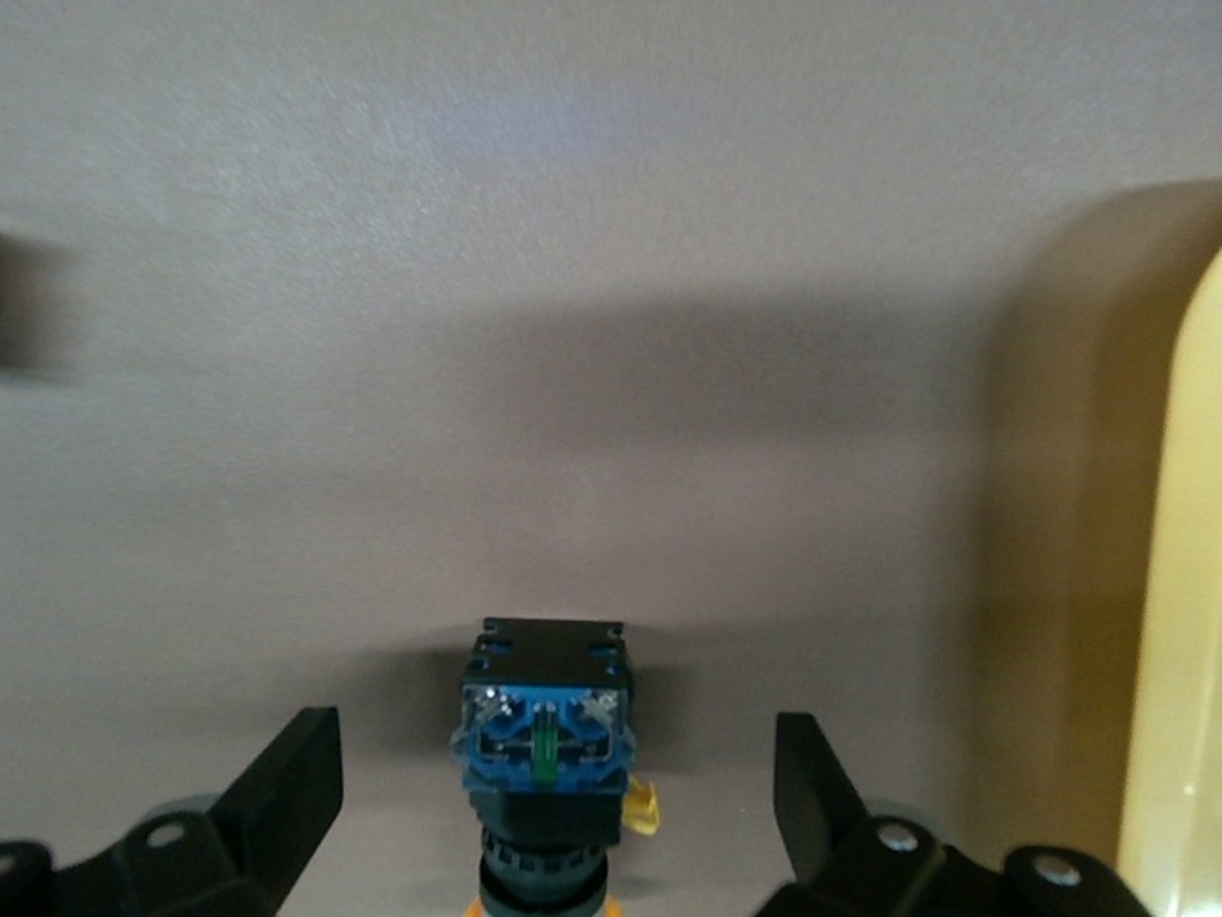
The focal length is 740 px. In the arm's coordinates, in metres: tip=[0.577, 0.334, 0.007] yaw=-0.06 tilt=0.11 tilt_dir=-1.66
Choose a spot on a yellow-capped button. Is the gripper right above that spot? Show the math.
Yellow-capped button: at (545, 755)
Spot straight below the gripper: (567, 730)
Gap right in the image ≈ -0.003 m
Gap up in the image ≈ 0.007 m, after correcting for the viewing angle (in raw pixels, the point is below the landing spot)
Image right, in the arm's axes = (cos(yaw), sin(yaw)) = (cos(-0.06), sin(-0.06)) = (0.998, -0.060)
Image up, in the arm's axes = (-sin(yaw), cos(yaw)) = (0.060, 0.998)
Move = gap right · image right + gap up · image up = -0.003 · (0.998, -0.060) + 0.007 · (0.060, 0.998) = (-0.003, 0.007) m
Target = tip + move = (0.577, 0.334) + (-0.003, 0.007) = (0.574, 0.341) m
Distance to move = √((-0.003)² + 0.007²) = 0.008 m
Lined up (within 0.02 m)? 0.008 < 0.02, so yes
